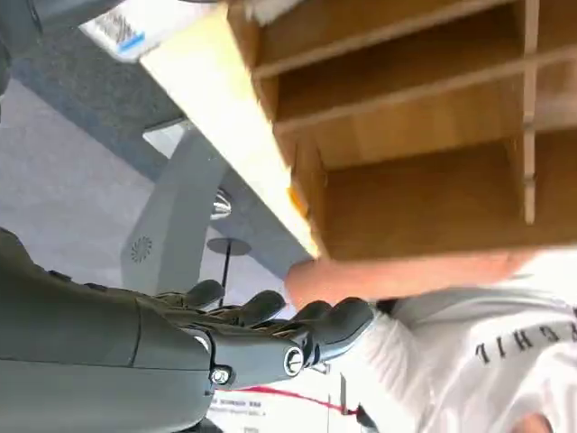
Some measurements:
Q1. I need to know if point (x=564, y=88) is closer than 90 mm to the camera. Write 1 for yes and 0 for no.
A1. 0

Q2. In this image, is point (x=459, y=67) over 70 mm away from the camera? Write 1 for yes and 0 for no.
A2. 1

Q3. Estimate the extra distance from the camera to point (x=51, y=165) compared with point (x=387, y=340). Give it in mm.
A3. 1092 mm

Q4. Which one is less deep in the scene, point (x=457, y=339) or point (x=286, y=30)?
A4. point (x=286, y=30)

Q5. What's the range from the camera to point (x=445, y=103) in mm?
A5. 204 mm

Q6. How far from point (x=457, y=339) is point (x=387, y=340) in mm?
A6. 121 mm

